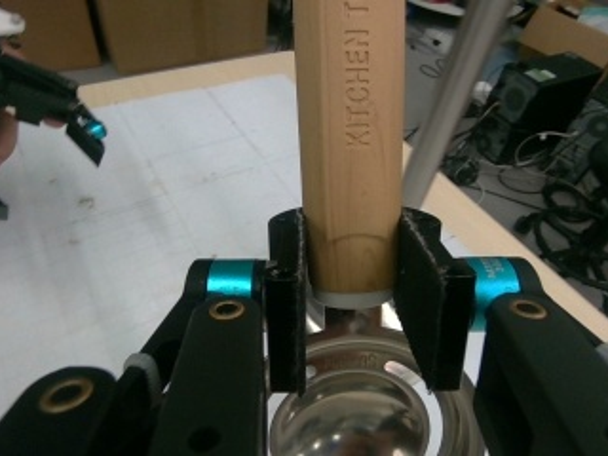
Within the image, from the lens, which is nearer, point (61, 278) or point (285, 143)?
point (61, 278)

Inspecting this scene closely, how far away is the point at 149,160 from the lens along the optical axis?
0.495 meters

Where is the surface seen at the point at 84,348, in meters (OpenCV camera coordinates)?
(-0.177, 0.097, 0.333)

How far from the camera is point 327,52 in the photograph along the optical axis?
8.2 centimetres

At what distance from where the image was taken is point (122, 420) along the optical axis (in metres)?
0.054

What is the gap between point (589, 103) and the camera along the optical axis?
56.12 inches

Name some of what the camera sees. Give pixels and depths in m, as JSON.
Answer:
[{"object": "handle", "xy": [352, 124], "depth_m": 0.085}, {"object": "ladle bowl", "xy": [361, 420], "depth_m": 0.090}]

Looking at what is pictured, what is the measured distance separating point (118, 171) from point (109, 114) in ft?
0.395

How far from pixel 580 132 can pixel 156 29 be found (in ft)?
5.610

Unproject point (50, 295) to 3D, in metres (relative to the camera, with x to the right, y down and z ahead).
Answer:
(-0.222, 0.059, 0.361)

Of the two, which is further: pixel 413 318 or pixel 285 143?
pixel 285 143

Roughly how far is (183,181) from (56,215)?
0.133m

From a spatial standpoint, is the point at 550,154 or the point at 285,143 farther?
the point at 550,154

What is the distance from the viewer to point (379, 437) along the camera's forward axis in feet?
0.295

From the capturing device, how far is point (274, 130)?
564 mm

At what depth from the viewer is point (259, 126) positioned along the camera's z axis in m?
0.564

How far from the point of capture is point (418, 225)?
0.091 metres

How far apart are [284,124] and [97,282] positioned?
0.321 metres
